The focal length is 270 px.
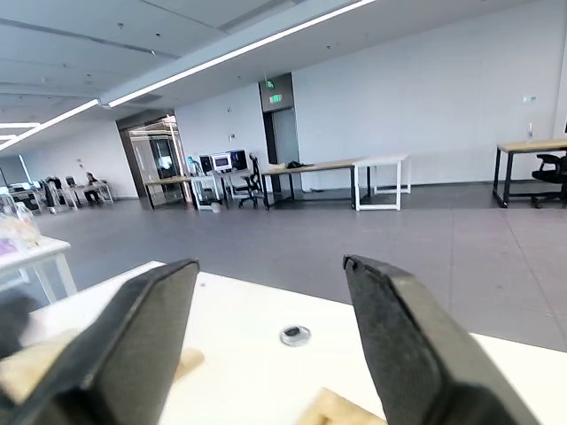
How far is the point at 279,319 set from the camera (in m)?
0.454

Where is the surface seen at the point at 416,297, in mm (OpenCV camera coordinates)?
(33, 16, 66)

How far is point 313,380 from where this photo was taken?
33.3cm

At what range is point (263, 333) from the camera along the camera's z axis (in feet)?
1.406

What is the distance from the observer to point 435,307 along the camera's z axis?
0.212 feet

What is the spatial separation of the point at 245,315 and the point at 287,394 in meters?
0.180

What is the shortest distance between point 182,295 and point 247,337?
0.375 metres

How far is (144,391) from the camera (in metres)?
0.062

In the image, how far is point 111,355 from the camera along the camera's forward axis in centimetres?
5.3

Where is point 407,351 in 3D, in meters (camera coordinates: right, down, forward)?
(0.029, 0.027, 0.061)

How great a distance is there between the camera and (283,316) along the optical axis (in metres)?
0.457

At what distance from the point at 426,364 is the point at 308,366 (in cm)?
33.3

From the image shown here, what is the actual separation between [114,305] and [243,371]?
1.149ft

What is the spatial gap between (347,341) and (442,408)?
359mm

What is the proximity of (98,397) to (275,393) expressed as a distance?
1.056 feet

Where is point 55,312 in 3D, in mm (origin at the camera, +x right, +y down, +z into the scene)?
(-512, 188, 606)

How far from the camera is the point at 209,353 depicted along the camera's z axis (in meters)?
0.410

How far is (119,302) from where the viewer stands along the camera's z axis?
0.210ft
